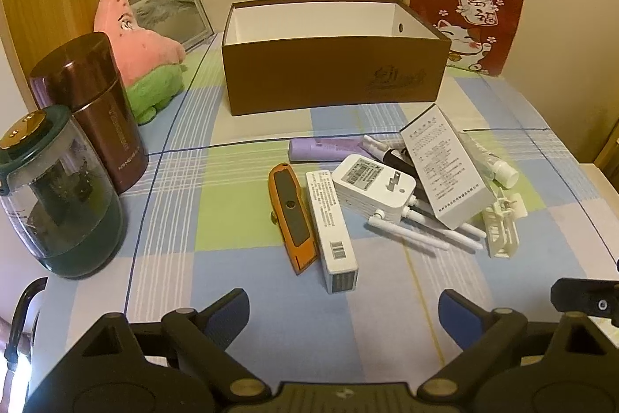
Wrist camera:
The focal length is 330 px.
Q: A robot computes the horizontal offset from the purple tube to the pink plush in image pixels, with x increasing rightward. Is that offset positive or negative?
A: negative
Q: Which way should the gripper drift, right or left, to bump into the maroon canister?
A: left
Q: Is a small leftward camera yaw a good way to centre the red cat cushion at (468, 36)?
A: no
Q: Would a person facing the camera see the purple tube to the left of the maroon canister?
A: yes
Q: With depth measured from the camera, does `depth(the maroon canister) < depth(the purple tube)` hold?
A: yes
